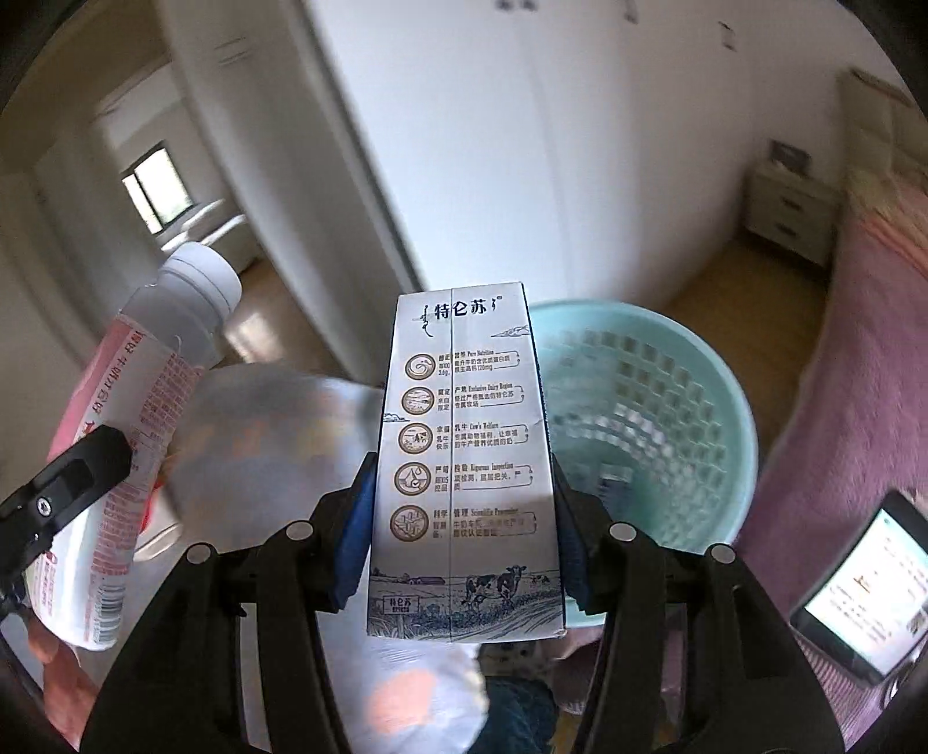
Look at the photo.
Q: Before I do anything, I need to know how wide the milk carton is.
A: approximately 54 mm
Q: Quick one: the teal basket or the milk carton, which is farther out from the camera?
A: the teal basket
Q: If I drew a straight line from the teal basket seen at column 737, row 406 to the milk carton seen at column 464, row 464, how long would it be?
A: approximately 218 mm
